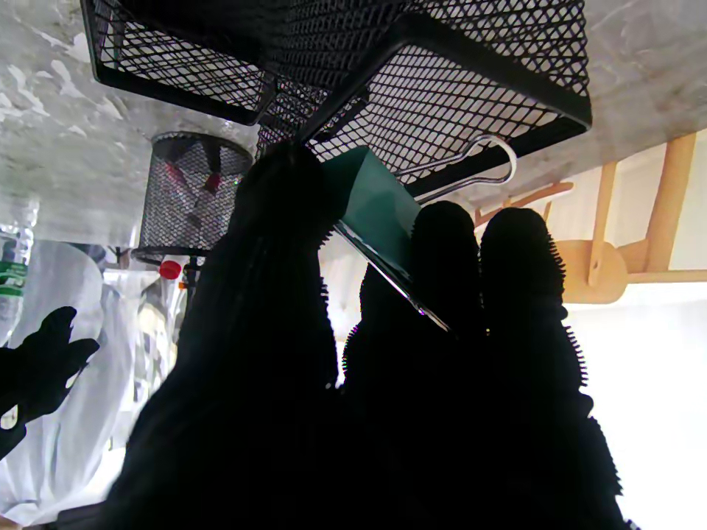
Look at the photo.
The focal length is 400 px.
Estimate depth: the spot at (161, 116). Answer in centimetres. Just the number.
29.8

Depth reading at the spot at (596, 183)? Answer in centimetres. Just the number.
32.5

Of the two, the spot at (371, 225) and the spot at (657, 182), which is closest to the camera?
spot at (371, 225)

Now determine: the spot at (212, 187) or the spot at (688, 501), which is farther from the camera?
spot at (212, 187)

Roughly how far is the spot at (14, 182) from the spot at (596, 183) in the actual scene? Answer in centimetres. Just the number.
59.5

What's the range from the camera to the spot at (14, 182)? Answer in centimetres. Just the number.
46.6

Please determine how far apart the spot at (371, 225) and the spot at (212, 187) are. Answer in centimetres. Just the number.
24.4

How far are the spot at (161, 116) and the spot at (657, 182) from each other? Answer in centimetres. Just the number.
36.1

